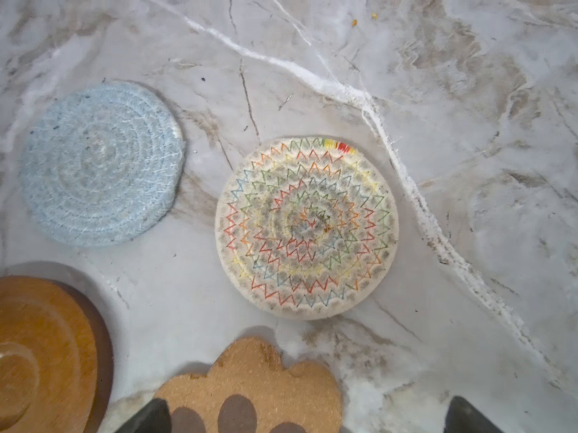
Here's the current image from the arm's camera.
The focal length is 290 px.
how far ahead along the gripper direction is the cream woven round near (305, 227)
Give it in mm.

about 95 mm

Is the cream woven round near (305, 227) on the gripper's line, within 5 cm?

yes

